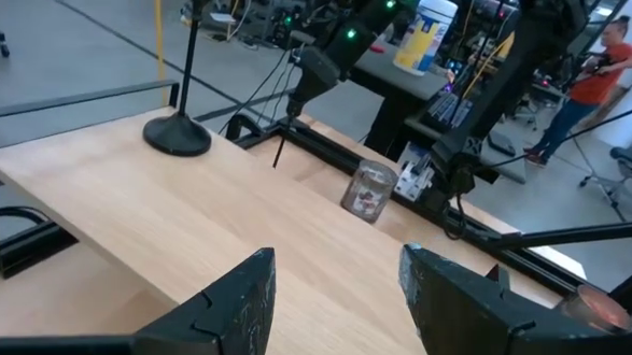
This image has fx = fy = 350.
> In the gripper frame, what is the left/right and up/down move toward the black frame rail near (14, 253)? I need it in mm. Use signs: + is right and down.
[-301, 116]
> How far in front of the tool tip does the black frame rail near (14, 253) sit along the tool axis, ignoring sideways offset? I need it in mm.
208
